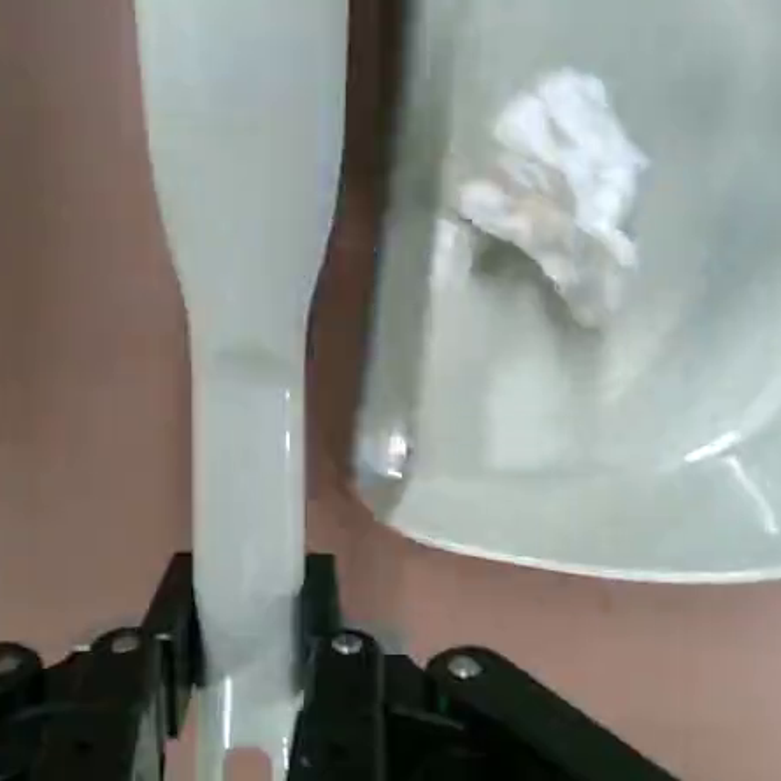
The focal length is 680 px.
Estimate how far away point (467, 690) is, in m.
0.10
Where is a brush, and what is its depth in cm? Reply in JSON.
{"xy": [244, 167], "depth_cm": 11.2}
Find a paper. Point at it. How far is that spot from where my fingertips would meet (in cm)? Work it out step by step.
Where the fingertips would meet: at (256, 590), depth ≈ 15.6 cm
Paper: at (560, 188), depth ≈ 17.4 cm
Ahead = object depth − fingertip depth = 17.4 − 15.6 = 1.8 cm
Right of the fingertips ≈ 7.7 cm
Down from the fingertips ≈ -9.7 cm
Distance = √(ahead² + right² + down²) = √(1.8² + 7.7² + (-9.7)²) = 12.5 cm
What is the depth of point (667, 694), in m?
0.26
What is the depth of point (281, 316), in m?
0.12
